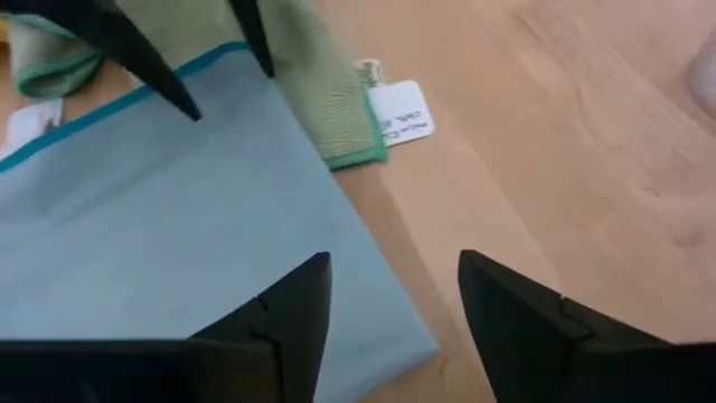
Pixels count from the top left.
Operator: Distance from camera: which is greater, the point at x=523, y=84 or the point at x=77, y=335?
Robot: The point at x=523, y=84
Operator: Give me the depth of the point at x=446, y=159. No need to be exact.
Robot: 0.18 metres
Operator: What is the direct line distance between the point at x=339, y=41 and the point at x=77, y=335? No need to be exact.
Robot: 0.20 metres
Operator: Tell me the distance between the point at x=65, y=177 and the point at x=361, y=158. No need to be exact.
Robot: 0.17 metres
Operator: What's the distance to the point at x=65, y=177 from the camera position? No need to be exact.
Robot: 0.20 metres
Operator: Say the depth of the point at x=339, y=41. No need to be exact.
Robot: 0.22 metres
